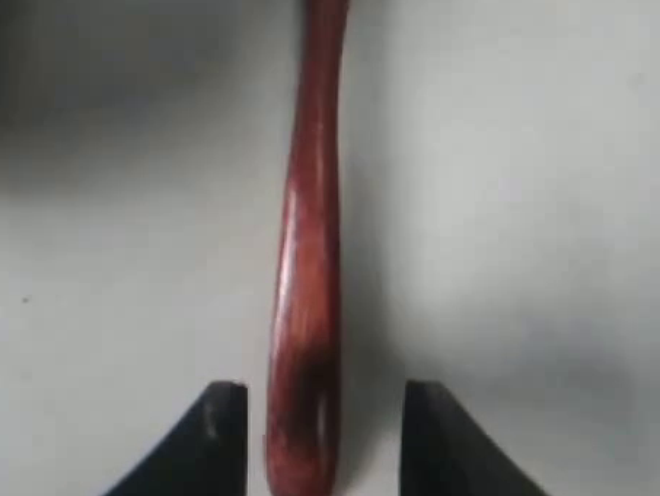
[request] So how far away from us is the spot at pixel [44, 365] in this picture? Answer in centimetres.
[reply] 14.6
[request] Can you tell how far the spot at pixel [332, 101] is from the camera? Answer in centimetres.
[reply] 14.1
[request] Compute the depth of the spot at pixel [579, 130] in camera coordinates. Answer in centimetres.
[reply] 14.8
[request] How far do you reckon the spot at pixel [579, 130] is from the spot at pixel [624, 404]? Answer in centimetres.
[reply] 5.8
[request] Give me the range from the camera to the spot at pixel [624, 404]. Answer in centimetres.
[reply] 15.1
